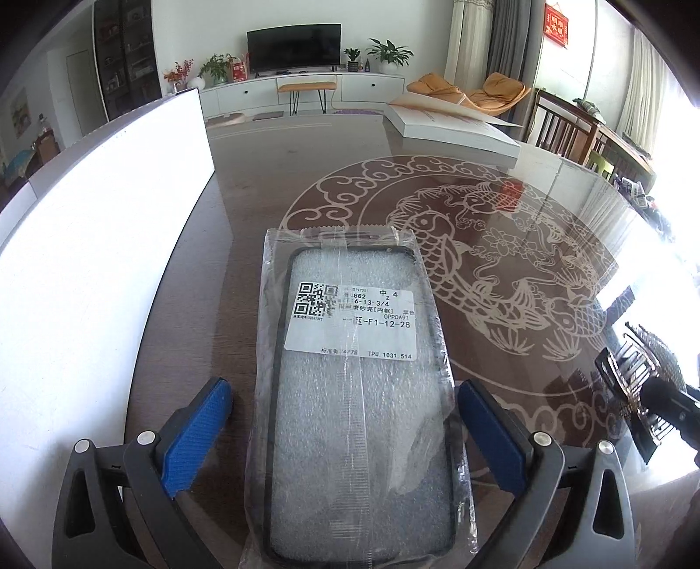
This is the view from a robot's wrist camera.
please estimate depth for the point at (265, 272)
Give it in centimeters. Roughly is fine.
14
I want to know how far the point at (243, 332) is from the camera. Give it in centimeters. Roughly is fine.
13
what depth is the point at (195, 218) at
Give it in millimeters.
191
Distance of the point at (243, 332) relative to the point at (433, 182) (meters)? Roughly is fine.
0.22
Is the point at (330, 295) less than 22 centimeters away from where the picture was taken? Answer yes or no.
yes
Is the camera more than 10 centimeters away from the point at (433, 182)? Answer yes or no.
yes
